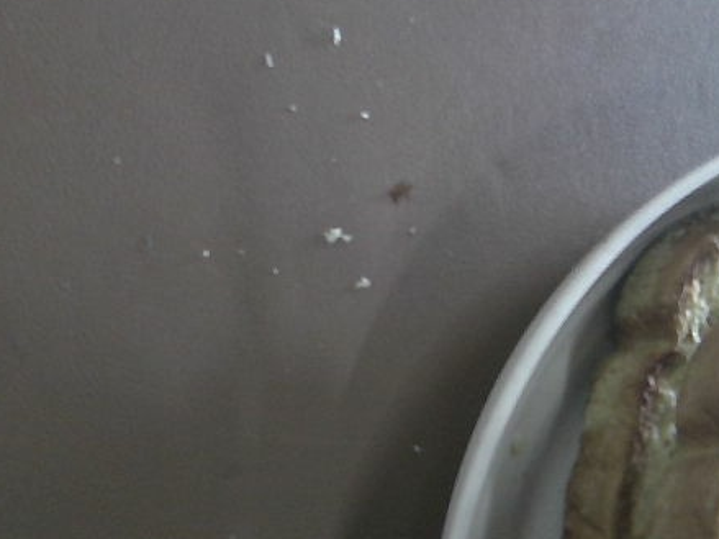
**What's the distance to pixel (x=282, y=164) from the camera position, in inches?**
about 5.8 in

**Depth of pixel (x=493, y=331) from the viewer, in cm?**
about 16.3 cm

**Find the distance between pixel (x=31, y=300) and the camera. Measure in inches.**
about 5.3 in

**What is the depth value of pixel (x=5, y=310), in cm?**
about 13.4 cm

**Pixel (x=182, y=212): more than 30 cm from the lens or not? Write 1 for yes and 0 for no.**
0

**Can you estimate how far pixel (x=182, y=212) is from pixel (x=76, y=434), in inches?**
about 1.7 in

